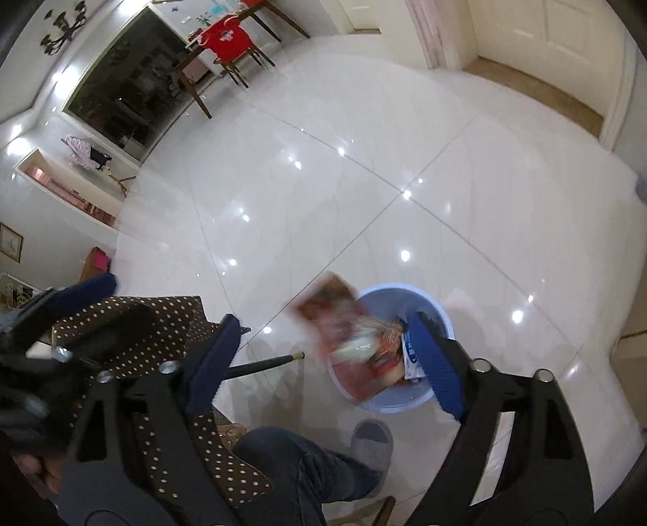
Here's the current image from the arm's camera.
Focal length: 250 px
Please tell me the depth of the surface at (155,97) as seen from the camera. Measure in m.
3.449 meters
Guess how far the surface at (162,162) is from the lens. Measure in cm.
246.6 centimeters
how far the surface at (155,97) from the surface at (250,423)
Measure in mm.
5555 millimeters
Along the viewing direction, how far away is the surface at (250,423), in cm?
76.1 centimeters
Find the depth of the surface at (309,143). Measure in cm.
117.6 centimeters
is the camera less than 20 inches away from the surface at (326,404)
no
